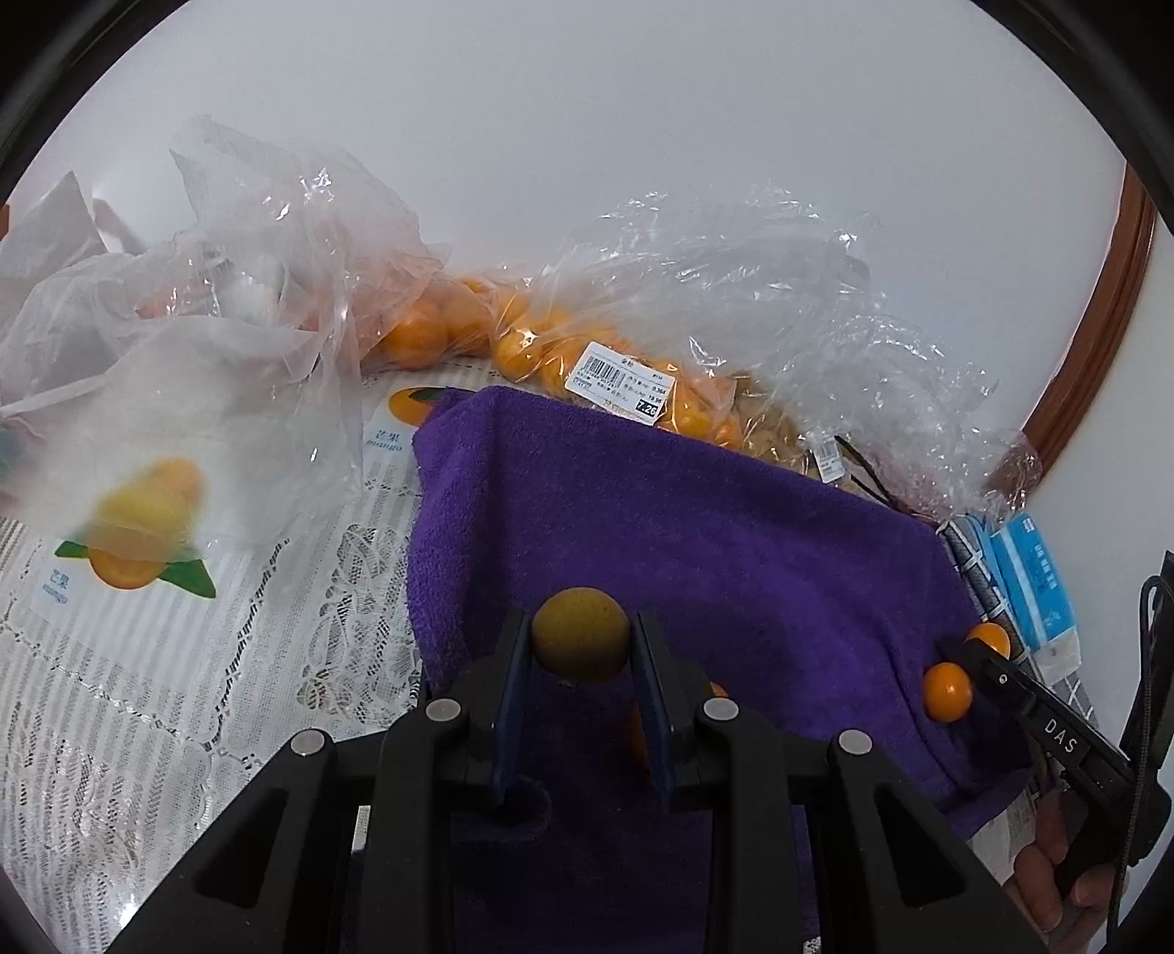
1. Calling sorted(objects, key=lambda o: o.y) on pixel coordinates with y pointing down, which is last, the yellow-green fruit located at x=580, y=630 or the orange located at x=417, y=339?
the yellow-green fruit
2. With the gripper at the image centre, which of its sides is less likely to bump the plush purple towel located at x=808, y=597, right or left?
left
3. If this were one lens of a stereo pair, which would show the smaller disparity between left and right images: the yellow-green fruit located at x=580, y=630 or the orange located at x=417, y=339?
the orange
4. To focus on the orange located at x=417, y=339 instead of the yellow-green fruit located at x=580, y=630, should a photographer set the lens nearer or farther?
farther
